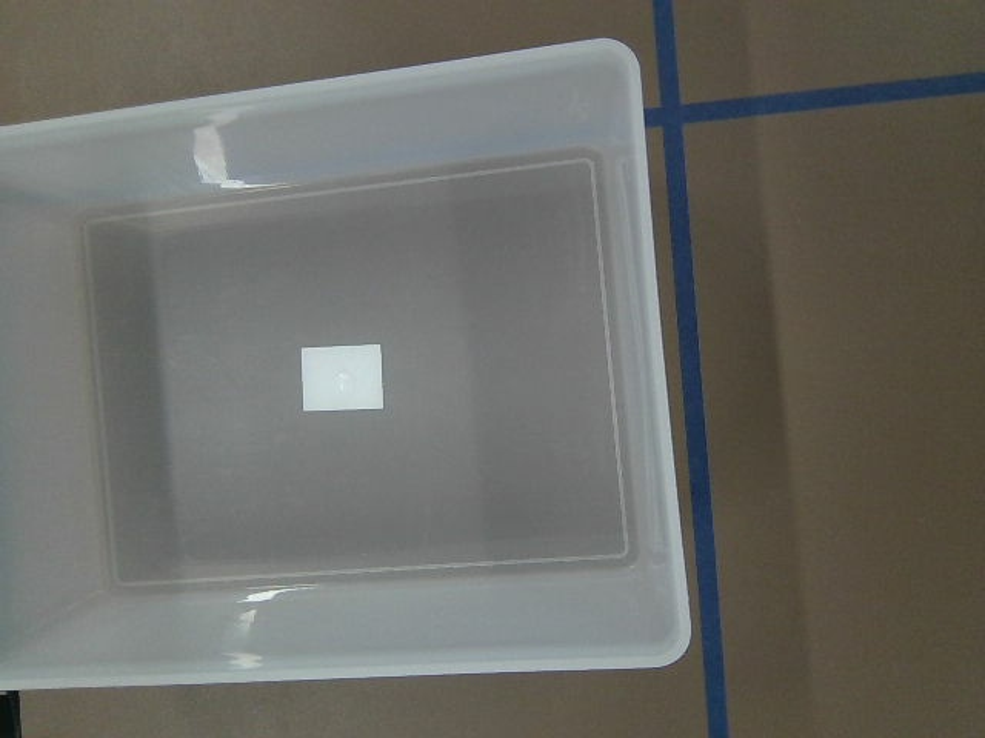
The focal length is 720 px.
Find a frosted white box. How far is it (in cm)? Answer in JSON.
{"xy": [447, 216], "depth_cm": 38.0}
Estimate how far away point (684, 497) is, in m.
0.368
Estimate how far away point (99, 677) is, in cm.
30.7
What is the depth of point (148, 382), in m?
0.400
